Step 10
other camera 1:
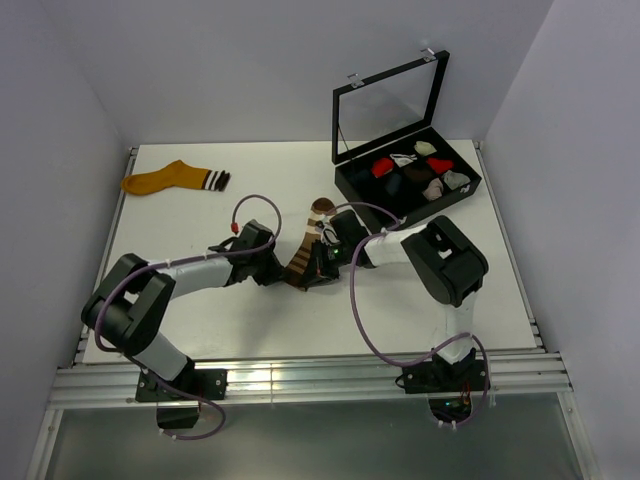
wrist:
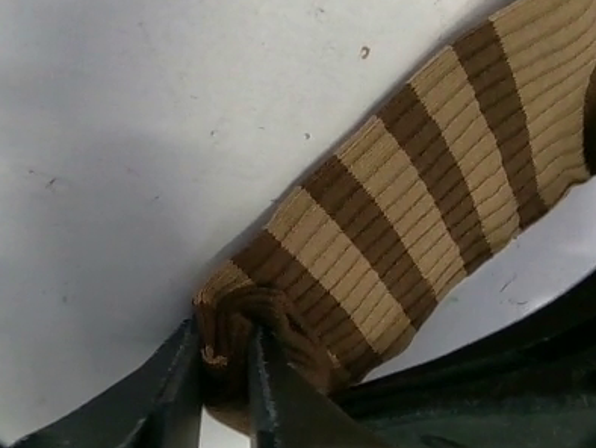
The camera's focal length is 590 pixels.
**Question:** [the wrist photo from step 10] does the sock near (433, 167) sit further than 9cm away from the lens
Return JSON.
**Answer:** {"estimate": true}

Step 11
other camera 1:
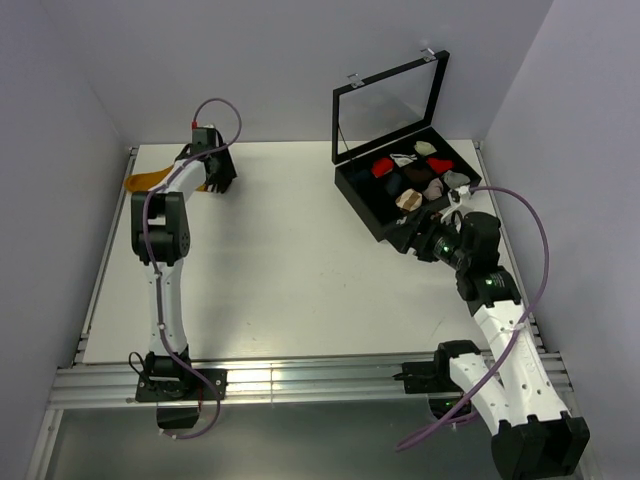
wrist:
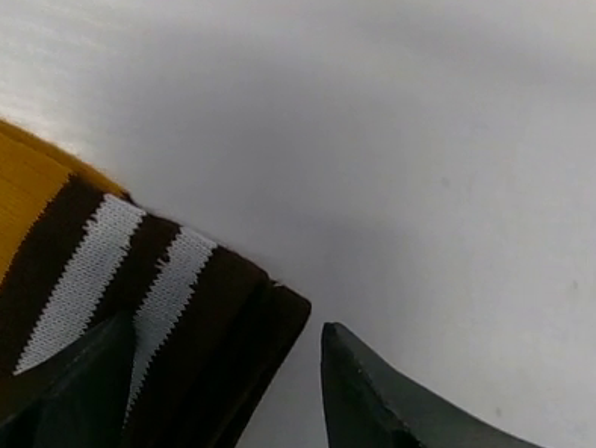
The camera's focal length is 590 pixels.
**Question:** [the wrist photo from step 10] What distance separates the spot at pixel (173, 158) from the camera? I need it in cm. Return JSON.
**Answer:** {"estimate_cm": 12.4}

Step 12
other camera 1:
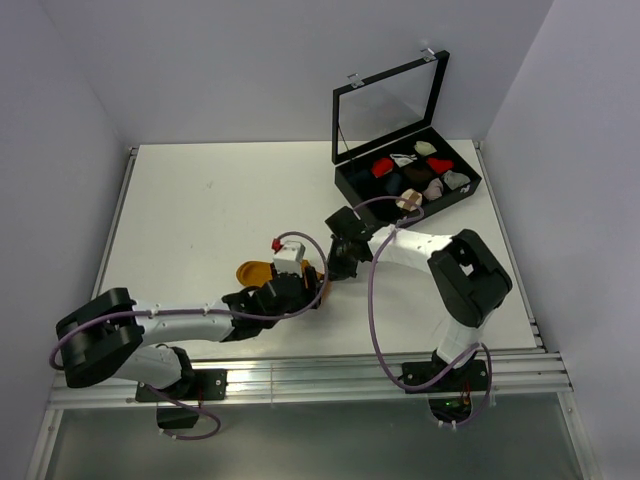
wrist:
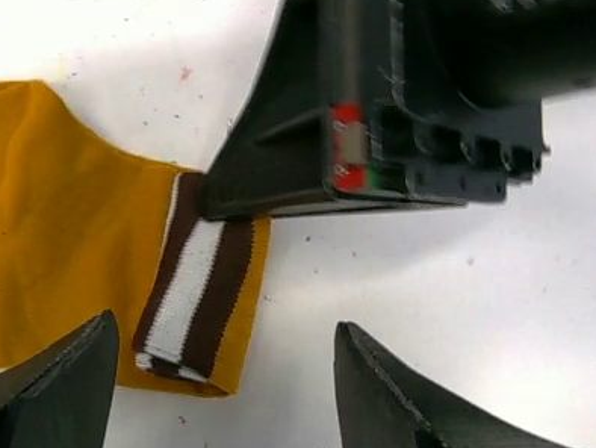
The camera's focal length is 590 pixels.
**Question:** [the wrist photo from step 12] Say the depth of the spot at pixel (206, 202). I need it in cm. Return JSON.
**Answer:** {"estimate_cm": 20.7}

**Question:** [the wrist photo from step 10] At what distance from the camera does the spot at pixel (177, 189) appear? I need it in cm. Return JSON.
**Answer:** {"estimate_cm": 12.8}

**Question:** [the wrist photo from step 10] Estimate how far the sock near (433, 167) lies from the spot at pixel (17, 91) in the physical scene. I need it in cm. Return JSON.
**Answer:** {"estimate_cm": 10.5}

